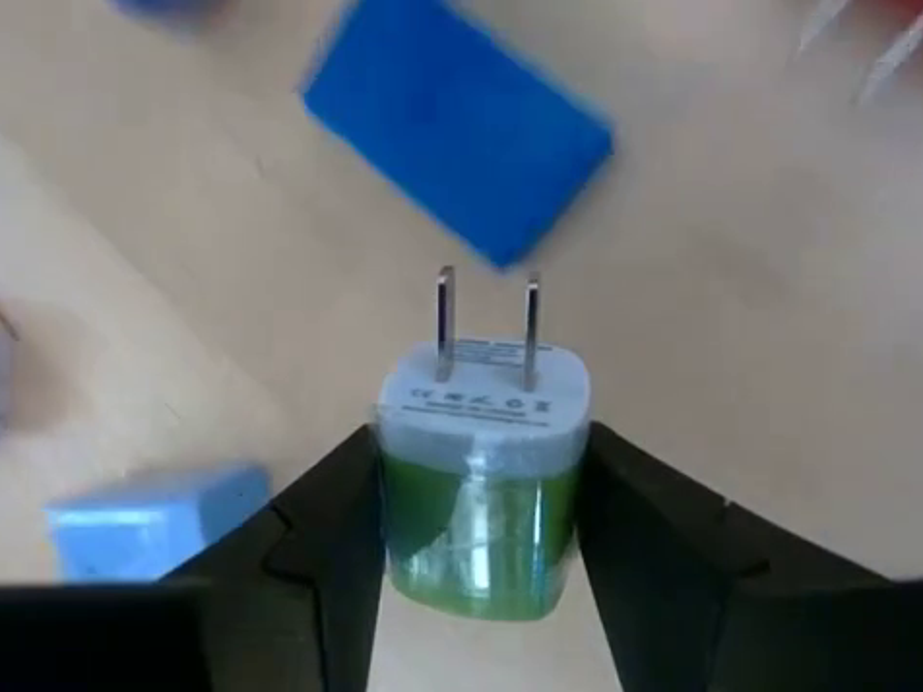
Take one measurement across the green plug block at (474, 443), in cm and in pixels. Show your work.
Physical size ≈ 2.9 cm
Endpoints: (378, 431), (580, 457)
Size in pixels = sqrt((580 - 378)^2 + (457 - 431)^2) = 204 px
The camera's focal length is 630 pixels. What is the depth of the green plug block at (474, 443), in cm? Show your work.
Distance = focal length * physical size / size in pixels = 630 * 2.9 / 204 = 9.0 cm
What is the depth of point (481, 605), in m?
0.094
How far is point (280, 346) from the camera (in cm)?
17.1
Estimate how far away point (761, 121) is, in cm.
12.2
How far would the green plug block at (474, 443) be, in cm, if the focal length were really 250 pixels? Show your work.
Distance = focal length * physical size / size in pixels = 250 * 2.9 / 204 = 3.6 cm
